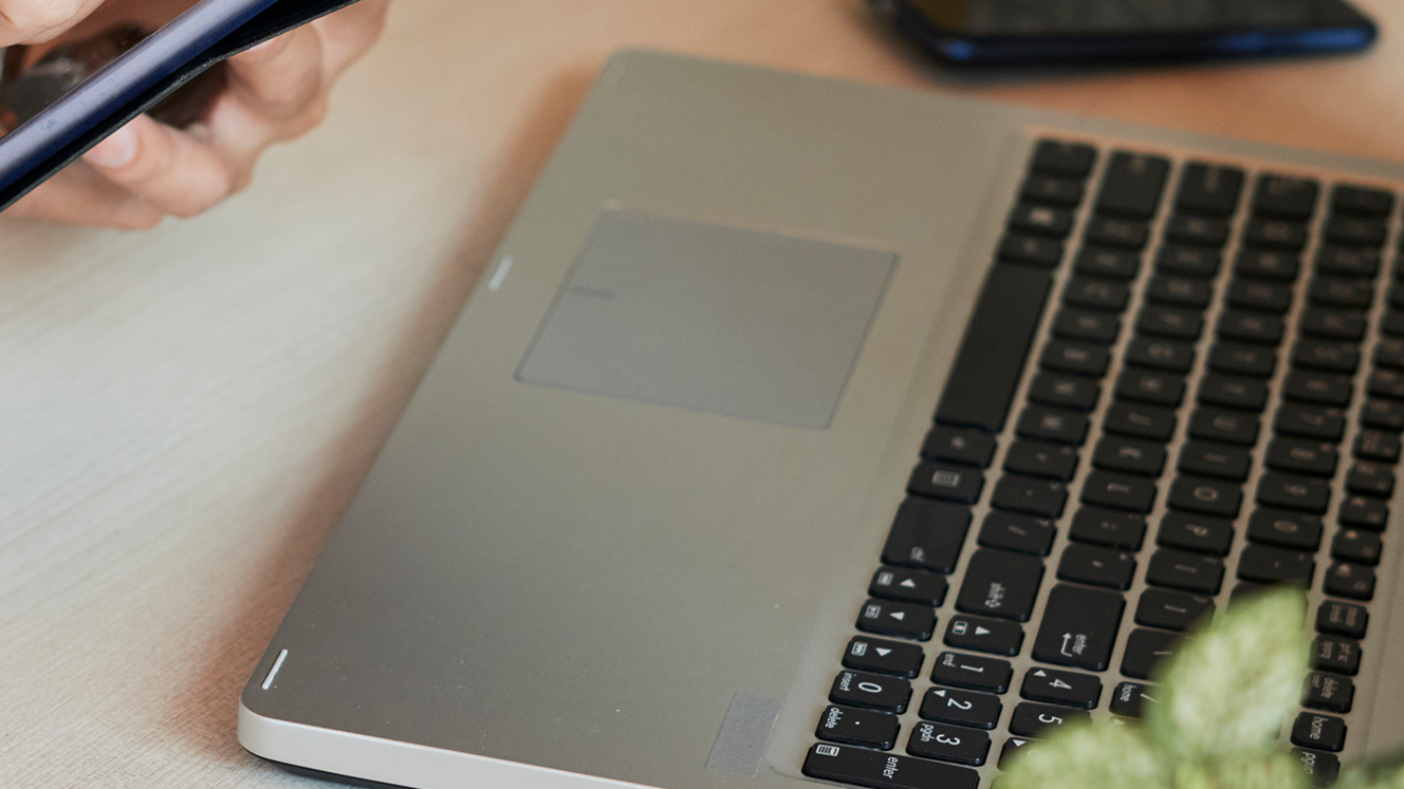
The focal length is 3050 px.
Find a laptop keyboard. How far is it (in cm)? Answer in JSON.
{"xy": [1138, 458], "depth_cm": 60.7}
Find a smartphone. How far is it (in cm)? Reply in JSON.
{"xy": [1106, 7], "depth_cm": 77.6}
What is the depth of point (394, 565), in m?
0.58
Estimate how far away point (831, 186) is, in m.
0.70
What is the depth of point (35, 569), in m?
0.59
